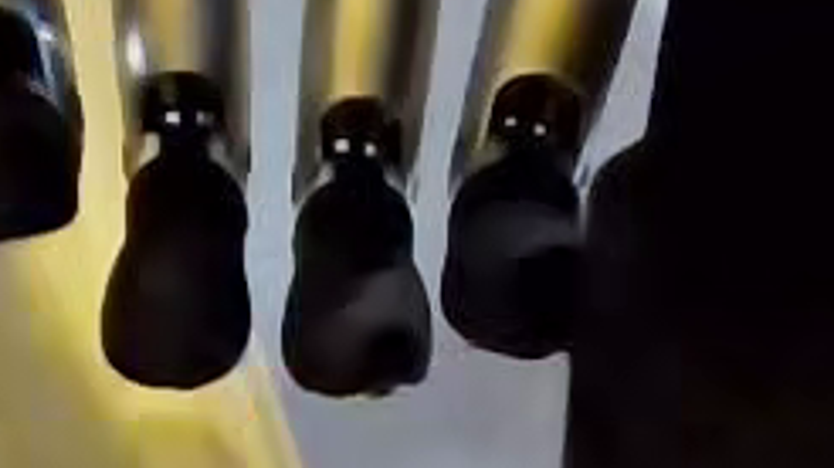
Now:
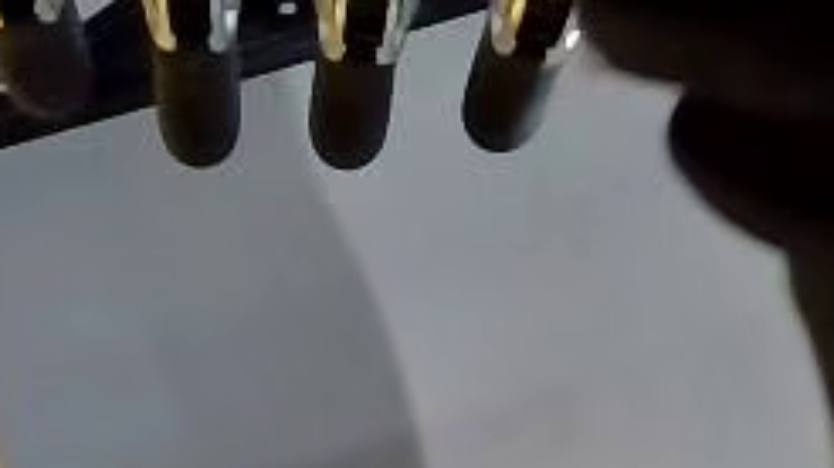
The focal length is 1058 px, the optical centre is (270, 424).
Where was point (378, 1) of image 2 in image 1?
moved
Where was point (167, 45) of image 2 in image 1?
moved
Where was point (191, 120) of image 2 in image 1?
moved
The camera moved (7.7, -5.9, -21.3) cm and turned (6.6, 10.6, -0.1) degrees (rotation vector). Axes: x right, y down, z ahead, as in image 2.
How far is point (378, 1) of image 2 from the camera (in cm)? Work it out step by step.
In image 1: it moved, so can't triangulate
Estimated depth ~ 16.7 cm
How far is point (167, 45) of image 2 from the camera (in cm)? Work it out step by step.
In image 1: it moved, so can't triangulate
Estimated depth ~ 16.8 cm
